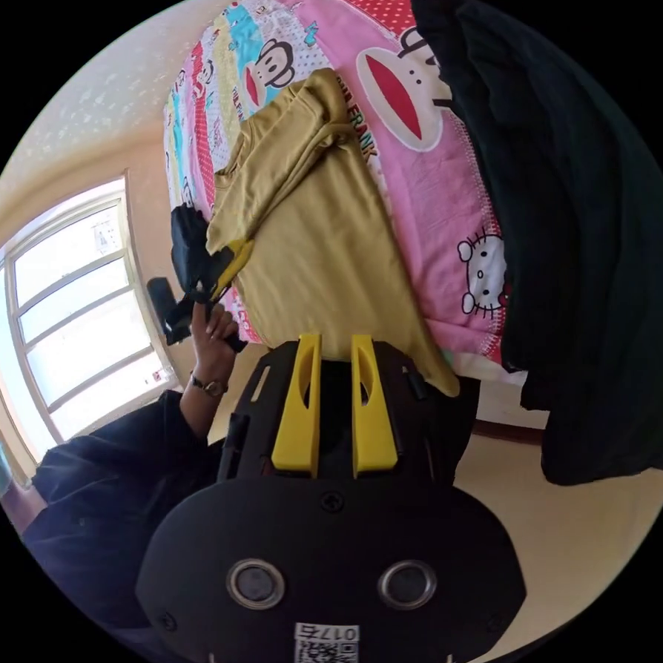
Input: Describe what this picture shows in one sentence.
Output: A fisheye view from a black and yellow gripper shows a mustard-colored long-sleeved top laid on a bed with colorful cartoon-print bedding, with dark fabric to the right and a person operating another gripper on the left near a window.
Input: Give an estimate of the distance between the dark garment at (187, 245) and the surface at (253, 429). Say it as you would aloud.
Output: Sixty-five centimetres.
Input: What's the distance to the surface at (257, 248) from the camera position? Say it as you would aloud.
Output: Thirty-eight centimetres.
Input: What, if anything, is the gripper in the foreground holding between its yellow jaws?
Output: Its yellow jaws are apart and don't appear to be gripping anything, though they are right by the edge of the mustard-colored top.
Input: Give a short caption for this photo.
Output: Folding a mustard top on a cartoon-print bed
Input: please estimate depth for the dark garment at (187, 245)
Say it as you would aloud.
Output: Forty-nine centimetres.
